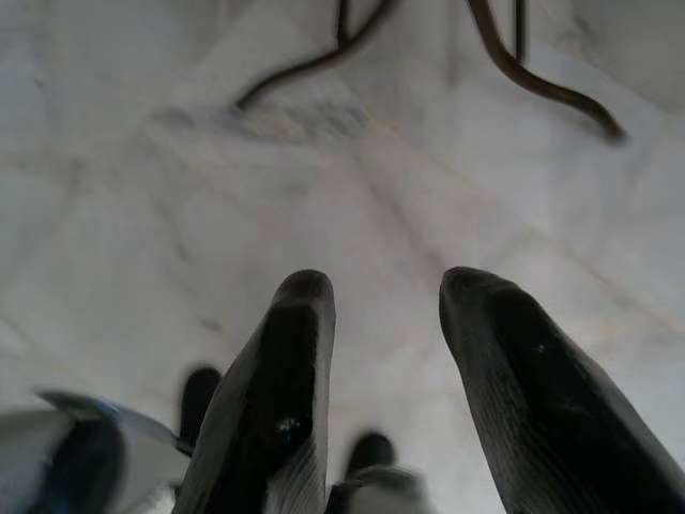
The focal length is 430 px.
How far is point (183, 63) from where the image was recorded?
0.854 m

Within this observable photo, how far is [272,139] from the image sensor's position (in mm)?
756

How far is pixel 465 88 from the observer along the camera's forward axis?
2.508 ft

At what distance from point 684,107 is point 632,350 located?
49.1 cm

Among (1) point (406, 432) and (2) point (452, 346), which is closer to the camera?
(2) point (452, 346)

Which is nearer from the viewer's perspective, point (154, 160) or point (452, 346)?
point (452, 346)

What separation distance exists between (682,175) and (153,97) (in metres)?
0.964

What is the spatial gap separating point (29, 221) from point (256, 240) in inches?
18.75

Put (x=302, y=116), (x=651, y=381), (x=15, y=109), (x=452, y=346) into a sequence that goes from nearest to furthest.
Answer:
(x=452, y=346), (x=651, y=381), (x=302, y=116), (x=15, y=109)

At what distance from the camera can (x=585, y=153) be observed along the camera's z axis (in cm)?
74.2

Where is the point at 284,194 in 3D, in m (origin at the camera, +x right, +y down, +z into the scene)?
(-0.097, -0.098, 0.717)

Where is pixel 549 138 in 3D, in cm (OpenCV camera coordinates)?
(35.9, -19.9, 74.8)

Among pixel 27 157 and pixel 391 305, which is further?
pixel 27 157

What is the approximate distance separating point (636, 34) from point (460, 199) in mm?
534

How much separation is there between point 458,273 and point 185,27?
963mm

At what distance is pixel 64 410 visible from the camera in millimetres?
319

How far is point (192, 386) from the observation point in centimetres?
65.6

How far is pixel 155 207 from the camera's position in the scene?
0.763 metres

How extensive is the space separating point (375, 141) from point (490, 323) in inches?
27.15

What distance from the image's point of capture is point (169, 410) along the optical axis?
2.135ft

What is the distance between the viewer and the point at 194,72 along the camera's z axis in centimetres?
84.7

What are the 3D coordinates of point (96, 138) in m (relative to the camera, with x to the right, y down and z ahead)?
(-0.480, -0.224, 0.842)

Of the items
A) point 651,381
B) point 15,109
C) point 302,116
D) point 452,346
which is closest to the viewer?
point 452,346
